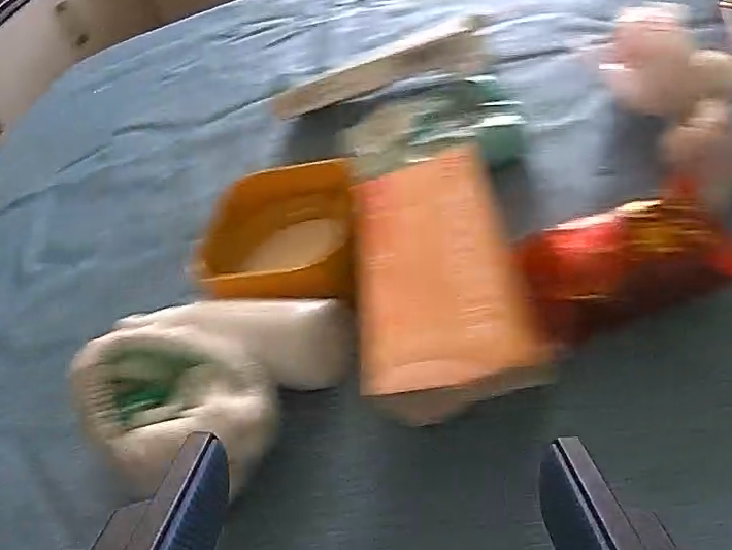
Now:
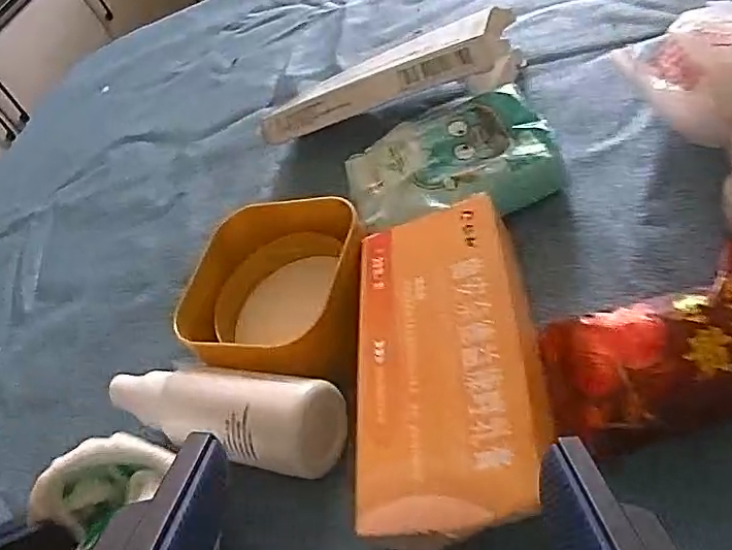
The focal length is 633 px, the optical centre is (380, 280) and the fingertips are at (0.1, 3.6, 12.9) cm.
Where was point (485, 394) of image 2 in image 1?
[473, 285]
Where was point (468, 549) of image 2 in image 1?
[465, 421]
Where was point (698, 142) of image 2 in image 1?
[642, 112]
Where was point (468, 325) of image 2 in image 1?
[456, 238]
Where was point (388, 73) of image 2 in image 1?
[380, 62]
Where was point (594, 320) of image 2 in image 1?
[561, 228]
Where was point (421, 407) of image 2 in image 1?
[418, 298]
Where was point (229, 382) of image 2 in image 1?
[240, 308]
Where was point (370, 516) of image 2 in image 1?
[378, 380]
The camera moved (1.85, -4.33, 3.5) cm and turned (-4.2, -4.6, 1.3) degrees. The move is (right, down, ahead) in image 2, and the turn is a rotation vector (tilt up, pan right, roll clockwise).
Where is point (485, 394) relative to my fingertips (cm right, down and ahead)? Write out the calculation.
Match in image 1: (473, 285)
Lens distortion: small
Corrected for the turn = (473, 285) rotated by (4.2, 4.6, -1.3) degrees = (526, 236)
Shift in y = 236 - 394 = -158 px
Pixels from centre = 236 - 280 = -44 px
Depth = (focal length * move down - pixels from centre * move ahead) / shift = (633 * (-4.33) - (-44) * 3.5) / (-158) = (-2740.89 - (-154)) / (-158) = -2586.89 / (-158) = 16.4 cm
Right of the camera = (x - centre x) * depth / focal length = (485 - 380) * 16.4 / 633 = 2.7 cm
Down from the camera = (y - centre y) * depth / focal length = (394 - 280) * 16.4 / 633 = 3.0 cm
From the fingertips = (right, down, depth) - fingertips = (2.7, 3.0, 16.4) - (0.1, 3.6, 12.9) = (2.6, -0.6, 3.5) cm
If I closed now, would that point be between the fingertips? no
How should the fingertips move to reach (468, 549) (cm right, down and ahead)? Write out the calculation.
Match in image 1: (465, 421)
Lens distortion: too large to triangulate
Estimated depth: about 15.7 cm
Right of the camera: about 2.3 cm
Down from the camera: about 7.2 cm
From the fingertips = (right, down, depth) - fingertips = (2.3, 7.2, 15.7) - (0.1, 3.6, 12.9) = (2.2, 3.6, 2.8) cm
If I closed now, would that point be between the fingertips? no
